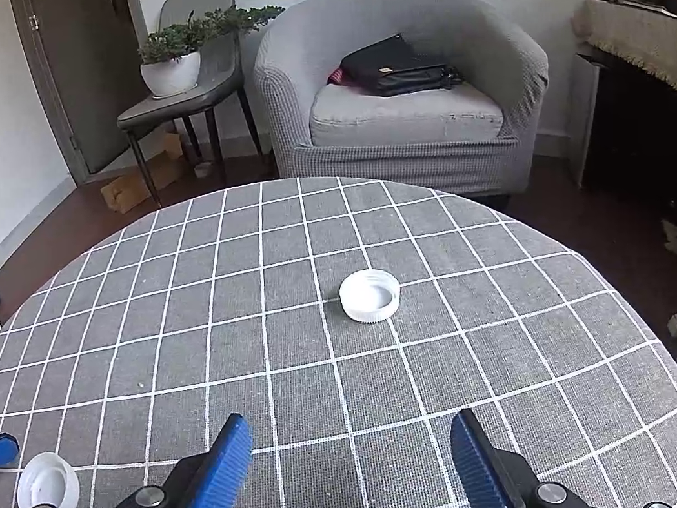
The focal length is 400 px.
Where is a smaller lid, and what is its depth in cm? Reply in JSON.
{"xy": [369, 295], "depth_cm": 20.9}
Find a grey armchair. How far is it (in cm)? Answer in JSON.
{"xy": [405, 121], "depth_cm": 85.2}
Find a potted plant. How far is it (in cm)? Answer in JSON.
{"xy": [174, 66], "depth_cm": 104.3}
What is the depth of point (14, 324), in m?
0.240
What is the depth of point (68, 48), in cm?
147.2
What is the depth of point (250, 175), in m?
1.491
